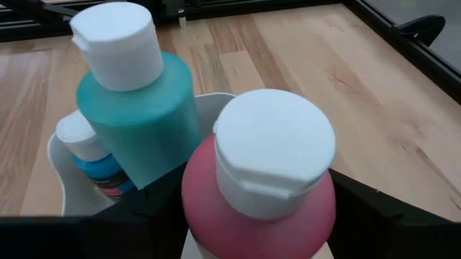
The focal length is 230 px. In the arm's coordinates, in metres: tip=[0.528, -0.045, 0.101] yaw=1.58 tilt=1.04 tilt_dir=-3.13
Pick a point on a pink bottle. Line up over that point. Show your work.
Pink bottle: pixel (259, 188)
Where the gripper would land: (252, 170)
Gap right in the image ≈ -0.003 m
Gap up in the image ≈ -0.030 m
Image right, in the arm's axes = (cos(yaw), sin(yaw)) = (cos(1.58), sin(1.58)) = (-0.009, 1.000)
Image up, in the arm's axes = (-sin(yaw), cos(yaw)) = (-1.000, -0.009)
Move = gap right * image right + gap up * image up = -0.003 * (-0.009, 1.000) + (-0.030) * (-1.000, -0.009) = (0.030, -0.003) m
New position = tip + move = (0.528, -0.045) + (0.030, -0.003) = (0.558, -0.048) m
Distance to move = sqrt(0.030^2 + (-0.003)^2) = 0.030 m
Lined up before moving (within 0.02 m)? 0.030 >= 0.02, so no
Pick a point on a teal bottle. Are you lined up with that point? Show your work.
Teal bottle: pixel (136, 108)
Where the gripper would land: (252, 170)
Gap right in the image ≈ -0.049 m
Gap up in the image ≈ 0.011 m
Image right, in the arm's axes = (cos(yaw), sin(yaw)) = (cos(1.58), sin(1.58)) = (-0.009, 1.000)
Image up, in the arm's axes = (-sin(yaw), cos(yaw)) = (-1.000, -0.009)
Move = gap right * image right + gap up * image up = -0.049 * (-0.009, 1.000) + 0.011 * (-1.000, -0.009) = (-0.011, -0.049) m
New position = tip + move = (0.528, -0.045) + (-0.011, -0.049) = (0.517, -0.094) m
Distance to move = sqrt((-0.011)^2 + (-0.049)^2) = 0.050 m
Lined up (within 0.02 m)? 0.050 >= 0.02, so no
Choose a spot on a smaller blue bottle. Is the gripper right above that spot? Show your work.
Smaller blue bottle: pixel (90, 152)
Where the gripper would land: (252, 170)
Gap right in the image ≈ -0.095 m
Gap up in the image ≈ 0.022 m
Image right, in the arm's axes = (cos(yaw), sin(yaw)) = (cos(1.58), sin(1.58)) = (-0.009, 1.000)
Image up, in the arm's axes = (-sin(yaw), cos(yaw)) = (-1.000, -0.009)
Move = gap right * image right + gap up * image up = -0.095 * (-0.009, 1.000) + 0.022 * (-1.000, -0.009) = (-0.021, -0.095) m
New position = tip + move = (0.528, -0.045) + (-0.021, -0.095) = (0.507, -0.140) m
Distance to move = sqrt((-0.021)^2 + (-0.095)^2) = 0.097 m
Lined up (within 0.02 m)? 0.097 >= 0.02, so no
